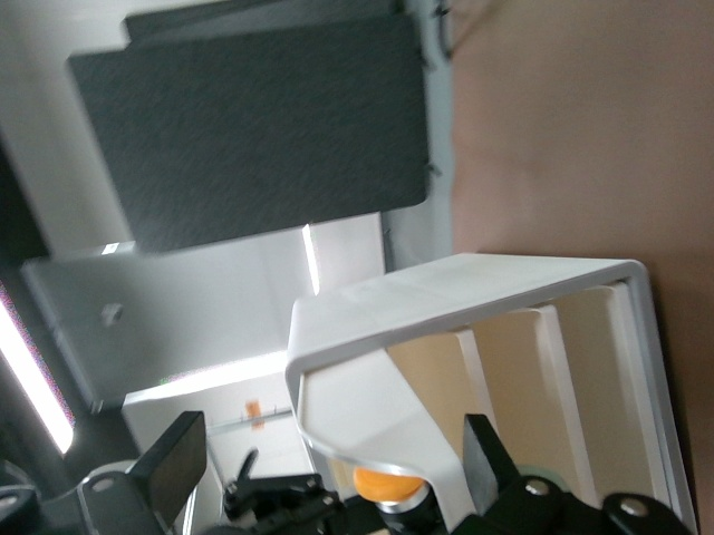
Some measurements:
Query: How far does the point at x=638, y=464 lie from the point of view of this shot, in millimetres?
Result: The camera is 375 mm from the point at x=638, y=464.
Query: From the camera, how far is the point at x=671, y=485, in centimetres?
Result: That's 36.3 cm.
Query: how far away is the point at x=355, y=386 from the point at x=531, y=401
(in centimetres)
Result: Approximately 18.4 cm.
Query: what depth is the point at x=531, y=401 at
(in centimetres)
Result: Around 37.2 cm.
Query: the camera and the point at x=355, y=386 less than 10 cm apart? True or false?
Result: false
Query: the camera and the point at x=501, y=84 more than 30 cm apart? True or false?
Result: true
